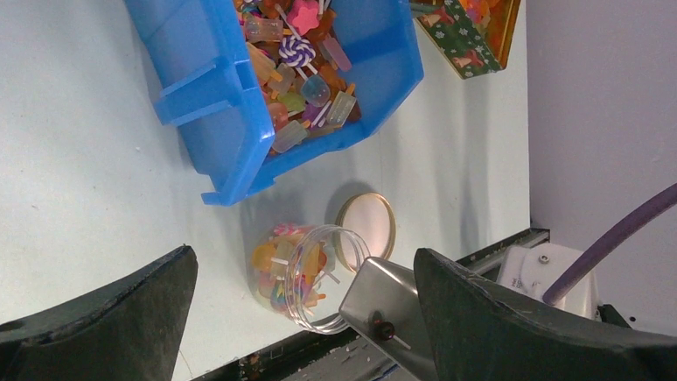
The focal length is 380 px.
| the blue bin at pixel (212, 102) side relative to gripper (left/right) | left |
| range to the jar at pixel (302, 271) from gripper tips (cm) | 14.1 |
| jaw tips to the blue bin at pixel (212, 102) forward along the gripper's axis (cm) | 8.6 |
